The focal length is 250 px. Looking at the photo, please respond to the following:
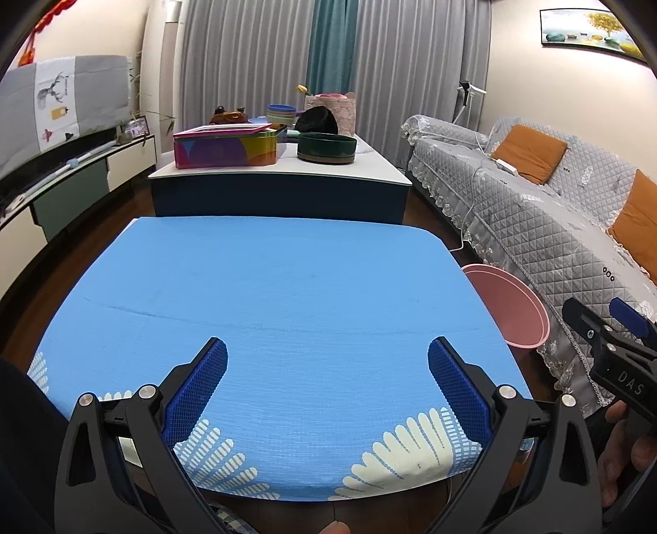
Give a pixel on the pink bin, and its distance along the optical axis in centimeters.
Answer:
[509, 306], 50.2 centimeters

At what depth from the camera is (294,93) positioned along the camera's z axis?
1.810 m

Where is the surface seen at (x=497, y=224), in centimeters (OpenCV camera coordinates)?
(66.3, -17.0, 82.6)

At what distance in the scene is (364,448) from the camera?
18.6 centimetres

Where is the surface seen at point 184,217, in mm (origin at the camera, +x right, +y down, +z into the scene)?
(-324, -113, 495)

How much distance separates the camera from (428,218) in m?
1.394

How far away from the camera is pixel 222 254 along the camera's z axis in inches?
15.68

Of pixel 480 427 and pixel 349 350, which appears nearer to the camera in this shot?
pixel 480 427

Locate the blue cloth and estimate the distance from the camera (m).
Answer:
(279, 296), 0.338 m

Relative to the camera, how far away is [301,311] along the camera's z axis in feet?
1.047

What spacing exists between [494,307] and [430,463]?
494 mm

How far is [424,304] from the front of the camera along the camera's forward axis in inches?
13.82

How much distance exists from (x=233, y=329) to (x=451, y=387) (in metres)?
0.260

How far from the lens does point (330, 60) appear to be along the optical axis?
1601 mm

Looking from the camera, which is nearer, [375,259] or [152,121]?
[375,259]

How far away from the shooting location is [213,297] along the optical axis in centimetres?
32.0

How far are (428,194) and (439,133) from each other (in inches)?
23.36

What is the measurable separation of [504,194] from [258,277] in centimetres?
92.6

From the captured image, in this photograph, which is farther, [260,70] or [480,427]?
[260,70]
